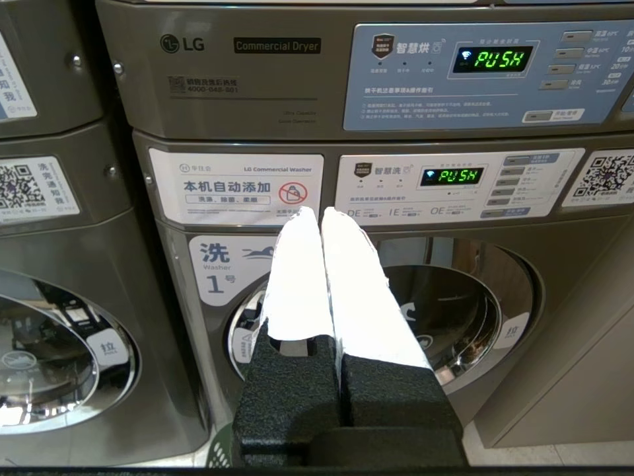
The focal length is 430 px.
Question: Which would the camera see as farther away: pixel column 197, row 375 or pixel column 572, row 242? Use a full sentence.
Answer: Of pixel column 197, row 375 and pixel column 572, row 242, the one with the larger depth is pixel column 197, row 375.

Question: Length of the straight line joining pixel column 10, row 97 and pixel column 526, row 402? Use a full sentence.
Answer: The direct distance between pixel column 10, row 97 and pixel column 526, row 402 works out to 46.5 inches.

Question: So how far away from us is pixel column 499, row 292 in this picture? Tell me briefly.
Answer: The depth of pixel column 499, row 292 is 28.5 inches.

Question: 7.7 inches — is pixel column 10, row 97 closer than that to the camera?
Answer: no

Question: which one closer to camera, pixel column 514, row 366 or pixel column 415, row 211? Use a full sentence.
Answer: In the comparison between pixel column 514, row 366 and pixel column 415, row 211, the closer to the camera is pixel column 415, row 211.

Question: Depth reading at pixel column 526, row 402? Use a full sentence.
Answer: The camera sees pixel column 526, row 402 at a depth of 42.4 inches.

